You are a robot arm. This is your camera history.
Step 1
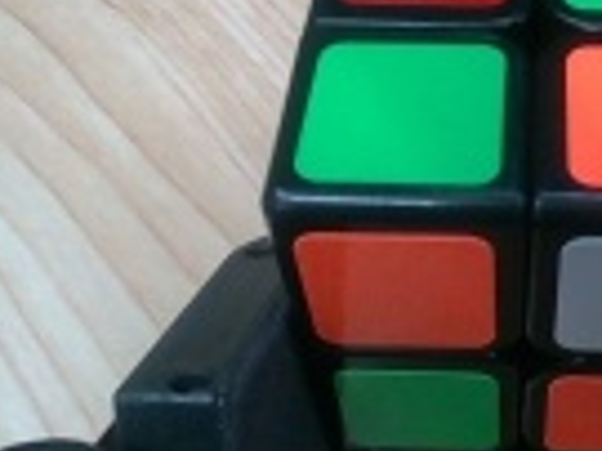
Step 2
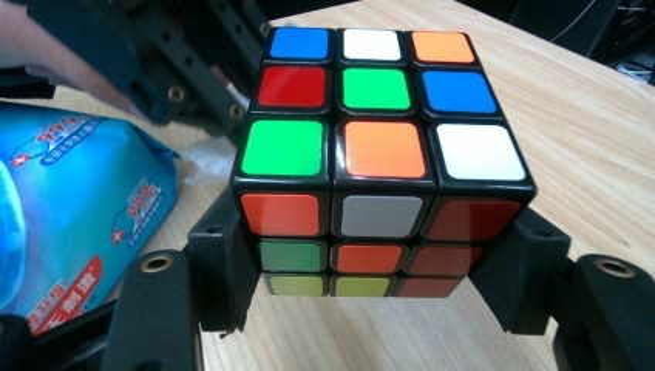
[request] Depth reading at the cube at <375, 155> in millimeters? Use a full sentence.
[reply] Seen from the camera, the cube at <375, 155> lies at a depth of 61 mm.
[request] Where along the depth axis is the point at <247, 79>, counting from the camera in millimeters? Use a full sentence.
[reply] The z-distance from the camera to the point at <247, 79> is 149 mm.
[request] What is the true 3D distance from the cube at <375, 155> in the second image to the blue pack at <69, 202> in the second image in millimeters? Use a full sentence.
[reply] Measured in 3D, the distance from the cube at <375, 155> in the second image to the blue pack at <69, 202> in the second image is 150 mm.
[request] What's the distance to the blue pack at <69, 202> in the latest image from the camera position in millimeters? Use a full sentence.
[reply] The z-distance from the camera to the blue pack at <69, 202> in the latest image is 147 mm.
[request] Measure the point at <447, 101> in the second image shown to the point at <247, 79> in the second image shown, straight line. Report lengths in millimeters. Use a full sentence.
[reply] Taking depth into account, the point at <447, 101> in the second image shown and the point at <247, 79> in the second image shown are 104 mm apart.
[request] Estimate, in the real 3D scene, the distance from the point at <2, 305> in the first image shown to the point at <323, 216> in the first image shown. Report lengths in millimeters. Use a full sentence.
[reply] The actual distance between the point at <2, 305> in the first image shown and the point at <323, 216> in the first image shown is close to 101 mm.
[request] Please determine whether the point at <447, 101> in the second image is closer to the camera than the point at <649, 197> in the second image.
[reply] yes
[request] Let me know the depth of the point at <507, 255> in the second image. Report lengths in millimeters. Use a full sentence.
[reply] Seen from the camera, the point at <507, 255> in the second image lies at a depth of 66 mm.
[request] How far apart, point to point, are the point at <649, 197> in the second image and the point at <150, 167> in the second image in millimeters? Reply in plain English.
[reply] Straight-line distance, the point at <649, 197> in the second image to the point at <150, 167> in the second image: 314 mm.
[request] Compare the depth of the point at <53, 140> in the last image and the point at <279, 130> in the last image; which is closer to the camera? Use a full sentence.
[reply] The point at <53, 140> in the last image and the point at <279, 130> in the last image differ in depth, and the closer of them is the point at <279, 130> in the last image.
